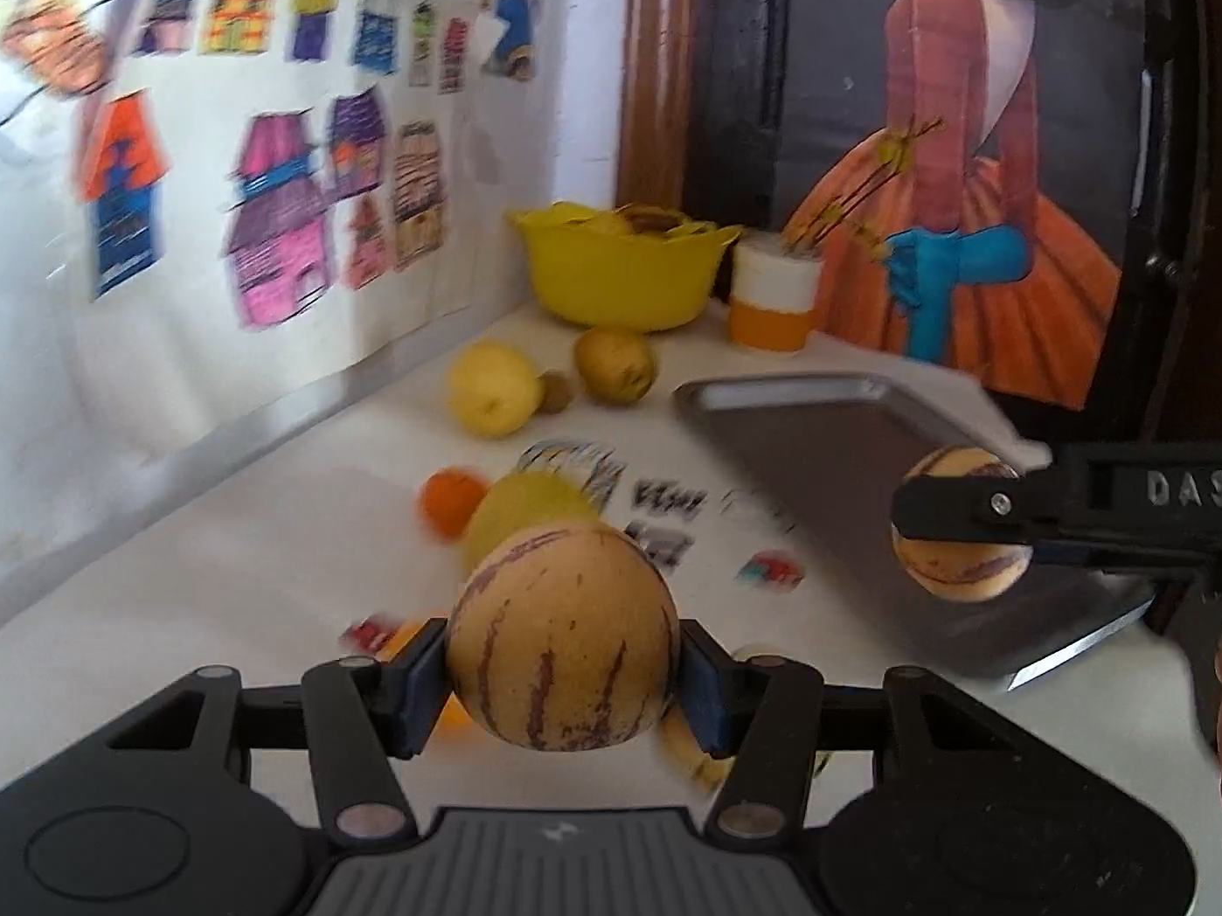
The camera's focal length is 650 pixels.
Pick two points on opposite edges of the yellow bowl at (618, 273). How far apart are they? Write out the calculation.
True size ≈ 16.6 cm
Edges: (526, 255), (714, 278)
Apparent size = √((714 − 526)² + (278 − 255)²) = 189 px
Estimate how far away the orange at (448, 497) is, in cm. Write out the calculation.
True size ≈ 3.1 cm
Edges: (430, 530), (466, 468)
Apparent size = √((466 − 430)² + (530 − 468)²) = 72 px
Distance = focal length × true size / apparent size = 650 × 3.1 / 72 = 28.0 cm
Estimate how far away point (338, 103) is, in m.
0.290
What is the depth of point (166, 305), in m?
0.230
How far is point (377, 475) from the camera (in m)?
0.315
